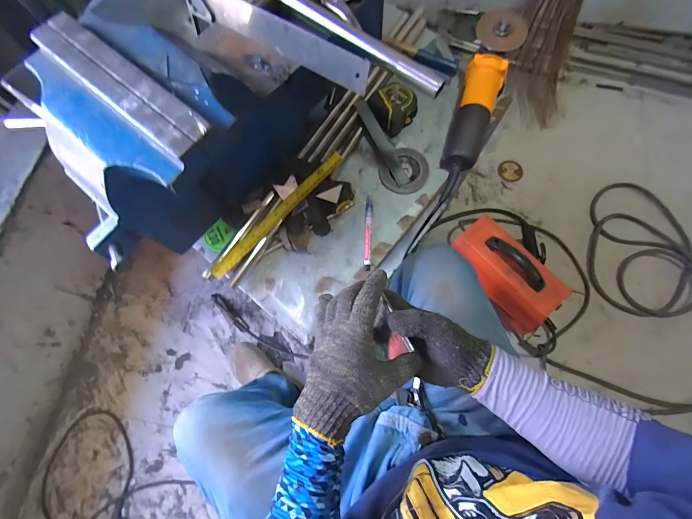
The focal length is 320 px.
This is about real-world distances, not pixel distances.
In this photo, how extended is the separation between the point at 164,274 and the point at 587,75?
5.813ft

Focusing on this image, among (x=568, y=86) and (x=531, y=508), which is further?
(x=568, y=86)

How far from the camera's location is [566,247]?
1.10 meters

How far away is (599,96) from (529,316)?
102.9cm

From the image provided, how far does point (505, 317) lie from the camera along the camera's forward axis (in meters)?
0.95

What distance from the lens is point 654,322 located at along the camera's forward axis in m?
1.03

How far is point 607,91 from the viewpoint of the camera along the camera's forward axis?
4.210 feet

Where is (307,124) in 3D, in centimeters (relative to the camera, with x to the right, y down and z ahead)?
(-6.9, -24.3, 58.3)

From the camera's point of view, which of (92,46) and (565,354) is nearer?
(92,46)

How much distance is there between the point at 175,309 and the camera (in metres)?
1.08

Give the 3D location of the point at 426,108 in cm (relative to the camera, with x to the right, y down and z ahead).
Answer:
(15.5, -29.3, 62.8)

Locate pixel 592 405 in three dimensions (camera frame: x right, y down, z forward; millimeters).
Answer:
(267, 158, 351)

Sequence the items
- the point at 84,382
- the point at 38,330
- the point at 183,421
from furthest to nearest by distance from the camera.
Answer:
the point at 84,382
the point at 38,330
the point at 183,421

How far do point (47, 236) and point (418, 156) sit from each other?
1002 millimetres

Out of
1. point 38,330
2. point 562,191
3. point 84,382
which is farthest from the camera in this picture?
point 562,191

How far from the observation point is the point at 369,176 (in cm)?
59.7

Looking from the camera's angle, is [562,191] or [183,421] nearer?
[183,421]

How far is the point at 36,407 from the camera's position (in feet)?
3.08

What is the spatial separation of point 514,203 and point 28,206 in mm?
1461

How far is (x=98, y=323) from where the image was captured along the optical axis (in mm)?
1071

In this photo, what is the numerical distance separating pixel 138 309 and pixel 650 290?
1.68m

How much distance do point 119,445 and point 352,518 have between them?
3.026 feet

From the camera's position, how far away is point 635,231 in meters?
1.13
